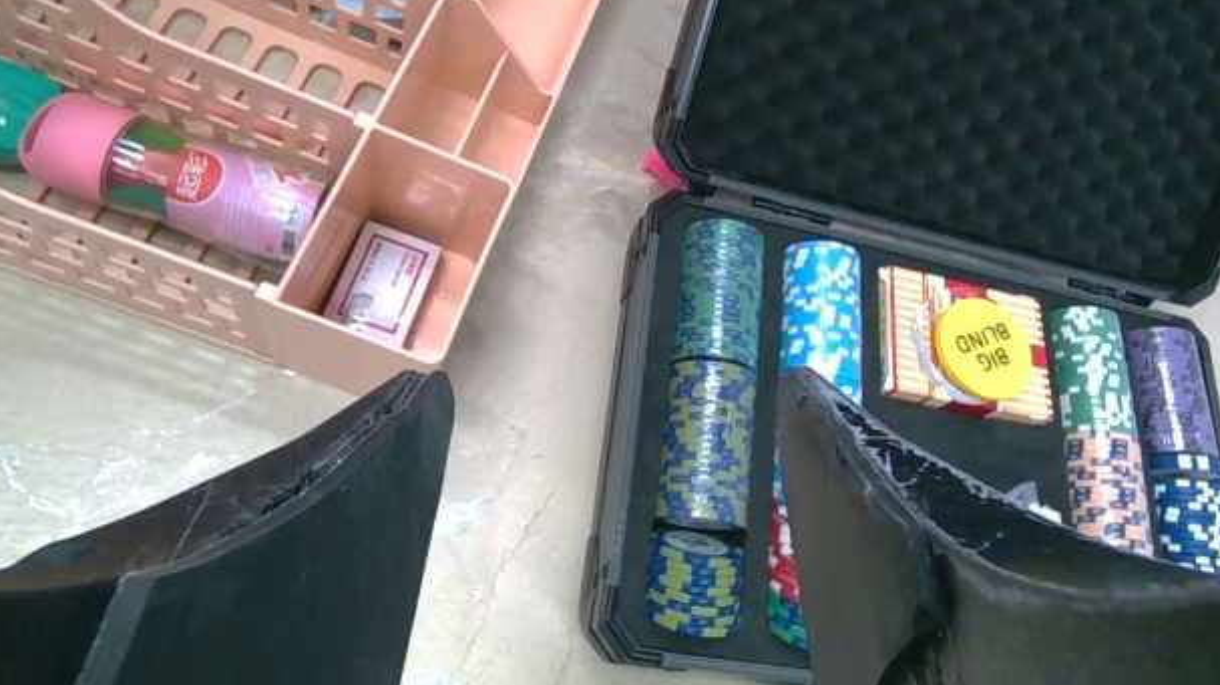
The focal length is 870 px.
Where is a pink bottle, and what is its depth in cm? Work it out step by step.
Pixel: (107, 155)
Opposite edges: (155, 215), (182, 138)
Span in pixels = sqrt((182 - 155)^2 + (215 - 138)^2) = 82 px
True span: about 3.4 cm
Distance = focal length * true span / span in pixels = 870 * 3.4 / 82 = 36.1 cm
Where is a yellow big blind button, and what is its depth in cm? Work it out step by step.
Pixel: (983, 356)
Opposite edges: (945, 312), (1022, 389)
Span in pixels = sqrt((1022 - 945)^2 + (389 - 312)^2) = 109 px
True span: about 5.0 cm
Distance = focal length * true span / span in pixels = 870 * 5.0 / 109 = 39.9 cm
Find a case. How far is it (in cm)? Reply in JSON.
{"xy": [1007, 23], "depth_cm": 44.7}
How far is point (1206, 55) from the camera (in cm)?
46.8
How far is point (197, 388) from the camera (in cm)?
36.5
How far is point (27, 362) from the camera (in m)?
0.350
